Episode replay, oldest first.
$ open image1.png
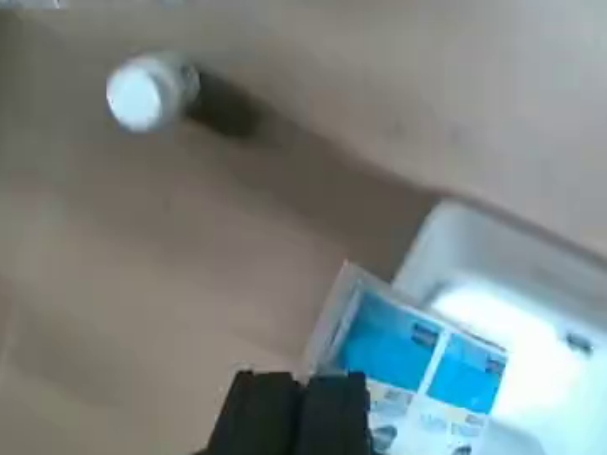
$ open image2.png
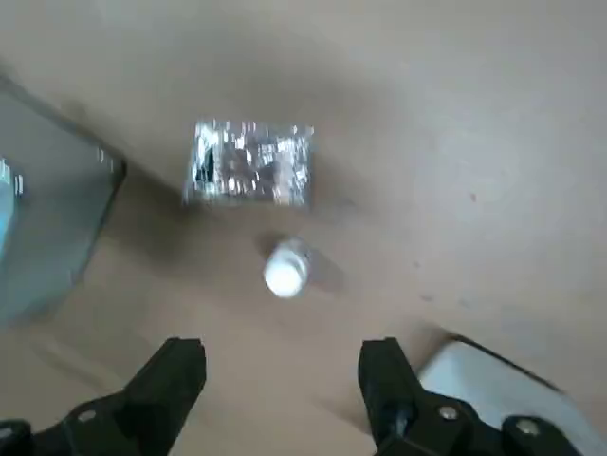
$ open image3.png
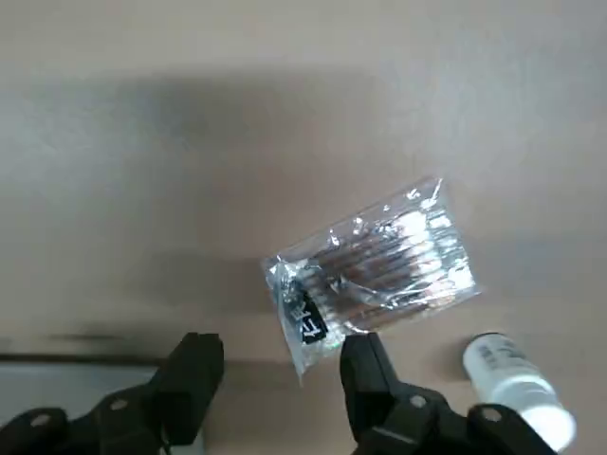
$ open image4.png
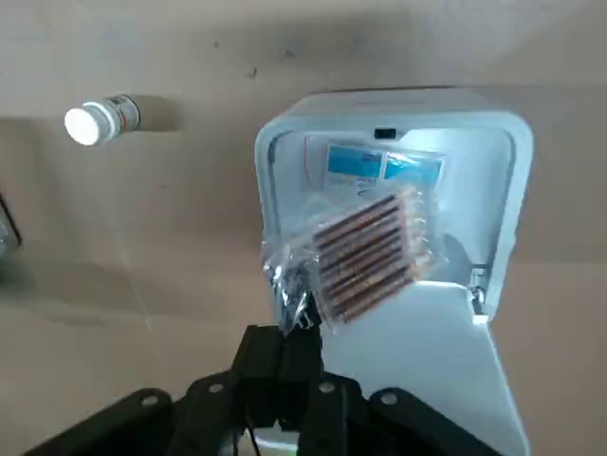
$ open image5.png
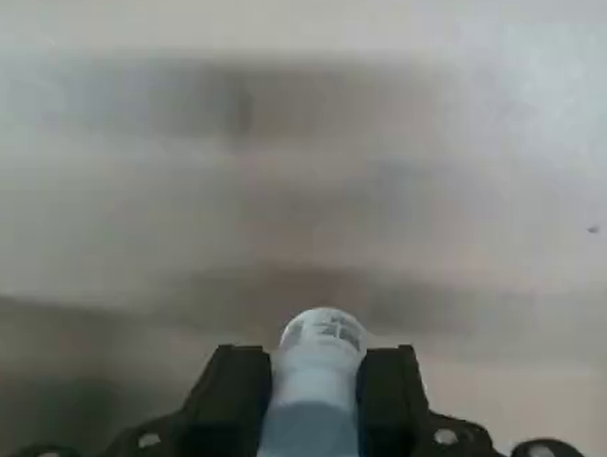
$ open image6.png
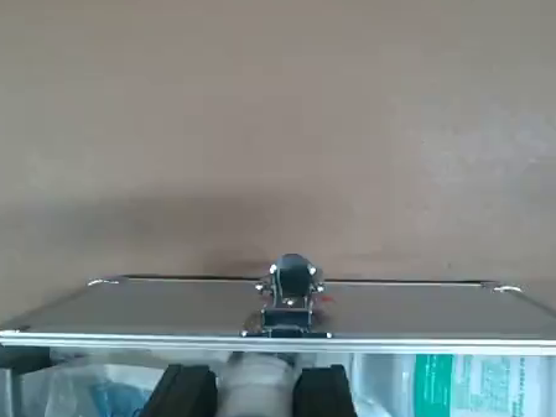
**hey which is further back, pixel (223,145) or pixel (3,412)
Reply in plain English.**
It would be pixel (223,145).

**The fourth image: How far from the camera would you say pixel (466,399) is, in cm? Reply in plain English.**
Roughly 18.6 cm.

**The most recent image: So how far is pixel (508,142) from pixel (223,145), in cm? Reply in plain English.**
Looks like 16.5 cm.

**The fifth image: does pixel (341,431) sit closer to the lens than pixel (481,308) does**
yes

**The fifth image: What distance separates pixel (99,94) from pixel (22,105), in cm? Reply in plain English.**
About 3.4 cm apart.

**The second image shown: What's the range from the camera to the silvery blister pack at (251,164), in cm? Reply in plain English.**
Roughly 34.1 cm.

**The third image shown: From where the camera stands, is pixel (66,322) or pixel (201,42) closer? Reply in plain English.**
Pixel (201,42).

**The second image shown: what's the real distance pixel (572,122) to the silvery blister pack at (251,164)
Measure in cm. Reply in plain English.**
It's about 27.0 cm.

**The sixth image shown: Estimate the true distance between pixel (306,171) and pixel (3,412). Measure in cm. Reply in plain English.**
approx 19.1 cm

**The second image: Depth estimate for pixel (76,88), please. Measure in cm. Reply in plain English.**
The depth is 34.6 cm.

